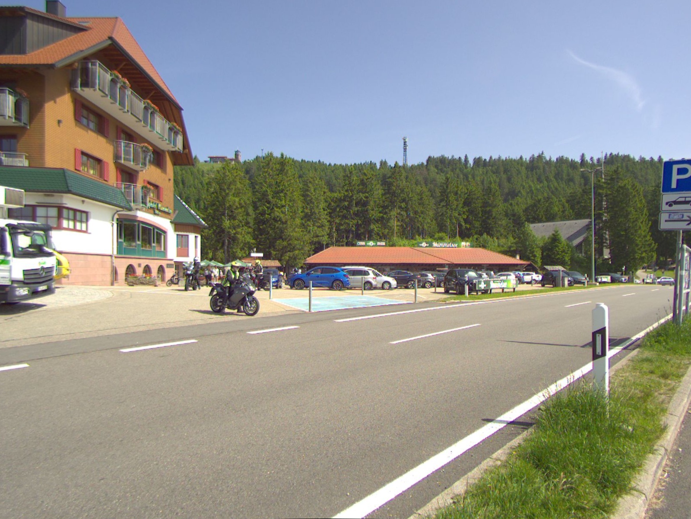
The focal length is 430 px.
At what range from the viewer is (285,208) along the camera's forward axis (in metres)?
70.5

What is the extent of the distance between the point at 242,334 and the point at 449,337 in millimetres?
4401

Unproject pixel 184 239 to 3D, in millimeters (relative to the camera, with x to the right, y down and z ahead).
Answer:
(-17606, -2043, 45916)

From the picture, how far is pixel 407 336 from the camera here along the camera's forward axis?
878cm

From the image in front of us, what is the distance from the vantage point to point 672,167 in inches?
320

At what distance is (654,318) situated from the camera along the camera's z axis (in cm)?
1195

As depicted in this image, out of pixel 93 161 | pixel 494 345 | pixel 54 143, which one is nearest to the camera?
pixel 494 345

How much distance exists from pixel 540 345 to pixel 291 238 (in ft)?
203

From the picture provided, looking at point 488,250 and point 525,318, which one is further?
point 488,250

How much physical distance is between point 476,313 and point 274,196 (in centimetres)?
5982

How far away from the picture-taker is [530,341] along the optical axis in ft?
27.4

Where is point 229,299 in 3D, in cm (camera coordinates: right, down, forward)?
(-375, 123, 1355)

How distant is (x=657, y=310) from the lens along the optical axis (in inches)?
557

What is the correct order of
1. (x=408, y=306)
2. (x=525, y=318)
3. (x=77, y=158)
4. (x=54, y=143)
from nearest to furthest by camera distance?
1. (x=525, y=318)
2. (x=408, y=306)
3. (x=54, y=143)
4. (x=77, y=158)

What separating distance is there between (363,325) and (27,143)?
22.6 metres

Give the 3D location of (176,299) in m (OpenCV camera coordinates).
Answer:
(-6.32, 1.46, 15.72)

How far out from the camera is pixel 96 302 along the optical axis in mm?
13881

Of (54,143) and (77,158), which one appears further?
(77,158)

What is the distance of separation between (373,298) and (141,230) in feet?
99.1

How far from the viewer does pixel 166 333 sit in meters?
9.30

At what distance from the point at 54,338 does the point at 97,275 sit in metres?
19.7

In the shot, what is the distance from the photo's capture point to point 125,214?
1272 inches

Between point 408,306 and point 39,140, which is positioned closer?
point 408,306
